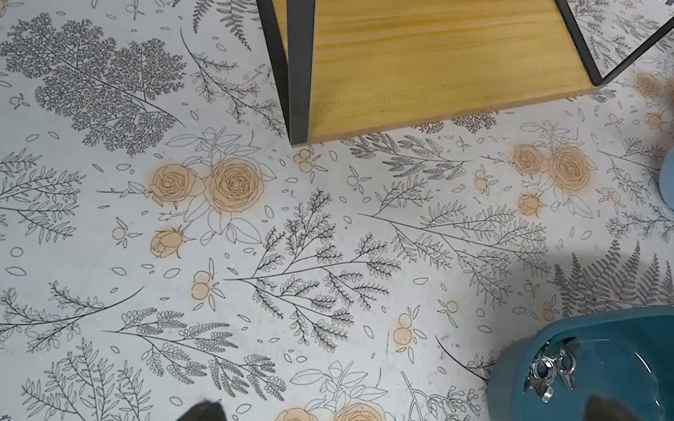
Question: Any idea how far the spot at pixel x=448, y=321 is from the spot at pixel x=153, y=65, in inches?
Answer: roughly 11.0 in

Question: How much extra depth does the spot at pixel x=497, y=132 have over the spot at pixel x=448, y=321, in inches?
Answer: roughly 1.7 in

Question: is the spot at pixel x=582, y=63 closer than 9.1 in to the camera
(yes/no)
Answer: no

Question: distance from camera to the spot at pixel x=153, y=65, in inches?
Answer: roughly 12.4 in

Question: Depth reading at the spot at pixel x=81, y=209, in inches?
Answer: roughly 11.2 in

